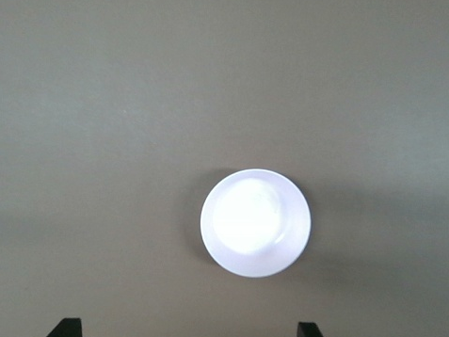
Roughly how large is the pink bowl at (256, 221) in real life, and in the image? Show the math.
Physical size ≈ 12.8 cm
Edge pixels: (200, 223), (311, 223)
Apparent size = 311 − 200 = 111 px
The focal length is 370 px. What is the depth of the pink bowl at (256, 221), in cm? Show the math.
Distance from the camera = focal length × physical size / apparent size = 370 × 12.8 / 111 = 42.7 cm
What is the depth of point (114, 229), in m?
0.447
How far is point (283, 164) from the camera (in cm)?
43.2
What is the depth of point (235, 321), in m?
0.457
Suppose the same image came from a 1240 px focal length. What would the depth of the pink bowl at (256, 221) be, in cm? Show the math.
Distance from the camera = focal length × physical size / apparent size = 1240 × 12.8 / 111 = 143.0 cm
